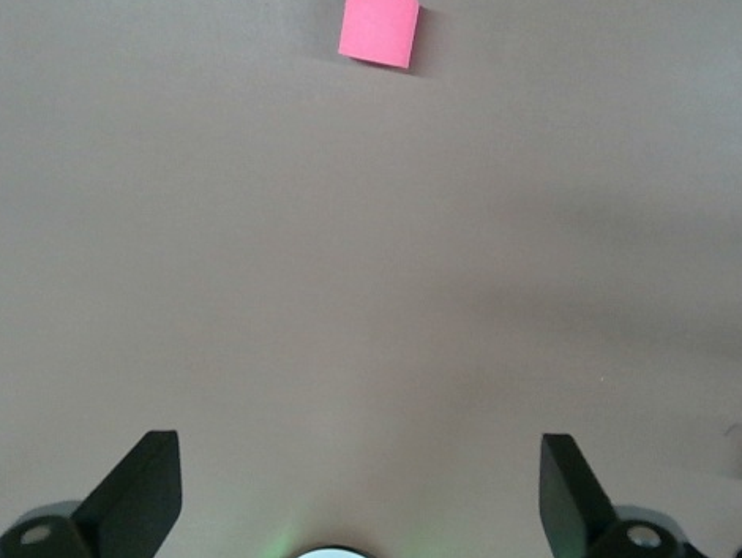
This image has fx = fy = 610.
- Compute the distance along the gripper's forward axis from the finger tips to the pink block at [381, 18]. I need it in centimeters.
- 38.8 cm
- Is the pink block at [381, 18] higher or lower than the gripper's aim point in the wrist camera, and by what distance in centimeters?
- 22.0 cm up
